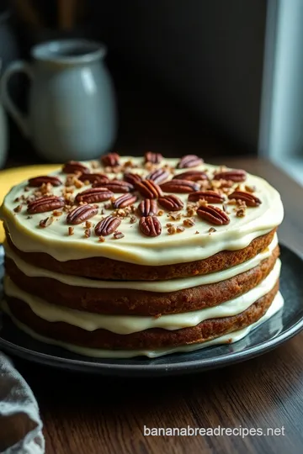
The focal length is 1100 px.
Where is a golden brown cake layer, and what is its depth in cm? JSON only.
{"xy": [141, 297], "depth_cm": 75.1}
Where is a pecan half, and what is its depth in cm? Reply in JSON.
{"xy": [115, 186], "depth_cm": 84.1}
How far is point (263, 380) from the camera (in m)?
0.78
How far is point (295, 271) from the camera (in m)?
0.88
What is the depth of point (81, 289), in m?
0.76
